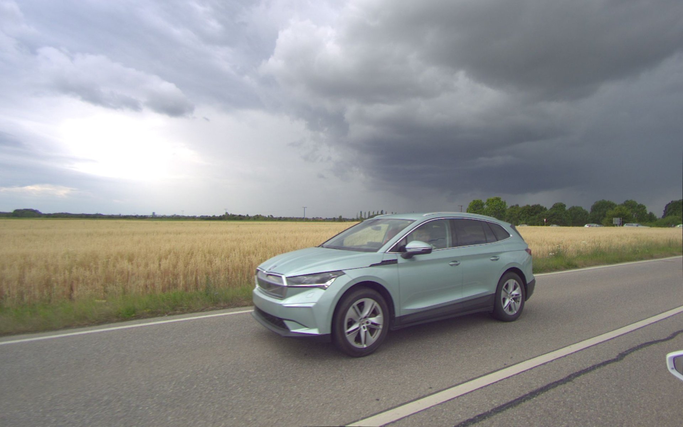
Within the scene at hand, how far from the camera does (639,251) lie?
16588 millimetres

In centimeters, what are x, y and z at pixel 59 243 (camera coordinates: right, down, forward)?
(-729, 67, 899)

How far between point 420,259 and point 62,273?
678 cm

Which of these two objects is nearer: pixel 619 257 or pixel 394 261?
pixel 394 261

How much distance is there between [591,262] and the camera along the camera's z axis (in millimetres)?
13327

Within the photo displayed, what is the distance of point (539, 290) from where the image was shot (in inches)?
234

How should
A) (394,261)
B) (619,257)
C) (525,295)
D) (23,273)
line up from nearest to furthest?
(394,261) → (525,295) → (23,273) → (619,257)

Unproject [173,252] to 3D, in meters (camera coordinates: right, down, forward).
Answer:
(-4.09, 0.84, 8.38)

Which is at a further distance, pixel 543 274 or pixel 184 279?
pixel 184 279

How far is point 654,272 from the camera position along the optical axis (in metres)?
10.4

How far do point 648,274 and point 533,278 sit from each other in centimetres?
679

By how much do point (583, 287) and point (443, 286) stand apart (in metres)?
5.27

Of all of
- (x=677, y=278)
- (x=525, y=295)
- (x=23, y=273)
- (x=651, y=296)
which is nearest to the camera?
(x=525, y=295)

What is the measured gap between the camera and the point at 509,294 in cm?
523

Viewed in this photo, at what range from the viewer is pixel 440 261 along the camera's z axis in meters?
4.57

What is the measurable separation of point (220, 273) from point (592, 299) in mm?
7705

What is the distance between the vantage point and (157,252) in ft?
26.1

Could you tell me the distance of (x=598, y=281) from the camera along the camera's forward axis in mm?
8813

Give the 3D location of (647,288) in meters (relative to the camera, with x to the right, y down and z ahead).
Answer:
(6.92, 1.58, 7.99)

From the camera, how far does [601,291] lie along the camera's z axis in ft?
24.8

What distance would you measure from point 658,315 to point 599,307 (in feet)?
2.51

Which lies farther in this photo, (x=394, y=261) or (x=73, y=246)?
(x=73, y=246)

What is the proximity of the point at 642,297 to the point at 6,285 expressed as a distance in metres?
11.7
